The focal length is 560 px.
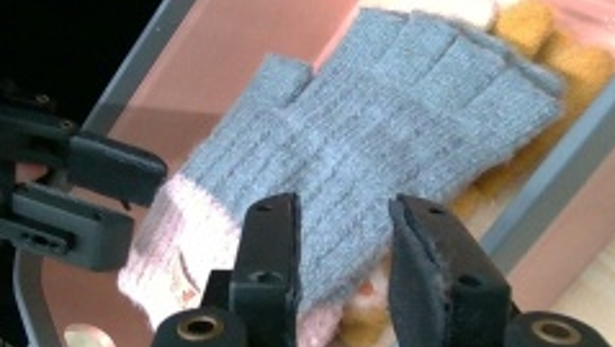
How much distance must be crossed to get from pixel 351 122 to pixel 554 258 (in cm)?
7.8

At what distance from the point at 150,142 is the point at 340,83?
0.11 meters

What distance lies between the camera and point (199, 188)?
209 mm

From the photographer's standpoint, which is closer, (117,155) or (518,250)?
(518,250)

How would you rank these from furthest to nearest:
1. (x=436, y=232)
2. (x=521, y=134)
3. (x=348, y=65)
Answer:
1. (x=348, y=65)
2. (x=521, y=134)
3. (x=436, y=232)

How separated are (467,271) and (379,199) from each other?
95mm

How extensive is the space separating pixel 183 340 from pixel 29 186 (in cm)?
14.3

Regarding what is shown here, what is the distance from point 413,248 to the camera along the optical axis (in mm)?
88

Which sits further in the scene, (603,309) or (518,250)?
(603,309)

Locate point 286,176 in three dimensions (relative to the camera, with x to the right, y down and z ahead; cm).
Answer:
(-0.7, 0.1, 19.4)

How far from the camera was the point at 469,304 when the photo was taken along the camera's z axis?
0.07 metres

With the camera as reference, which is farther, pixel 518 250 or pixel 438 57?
pixel 438 57

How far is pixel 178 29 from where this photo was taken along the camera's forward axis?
25.9cm

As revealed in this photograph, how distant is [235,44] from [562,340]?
237 mm

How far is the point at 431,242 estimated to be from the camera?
8.5 centimetres

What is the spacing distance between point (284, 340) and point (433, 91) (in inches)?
5.22

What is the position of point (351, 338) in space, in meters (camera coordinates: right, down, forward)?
(0.016, 0.060, 0.202)

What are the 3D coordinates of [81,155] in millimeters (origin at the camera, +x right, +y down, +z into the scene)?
(-93, -7, 228)

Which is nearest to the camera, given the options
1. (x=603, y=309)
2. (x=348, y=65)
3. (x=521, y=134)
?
(x=521, y=134)

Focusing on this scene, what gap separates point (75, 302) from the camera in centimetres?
26.4

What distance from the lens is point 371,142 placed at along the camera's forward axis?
18.7 centimetres

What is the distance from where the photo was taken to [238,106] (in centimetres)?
23.1

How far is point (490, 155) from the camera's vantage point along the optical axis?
0.17 meters
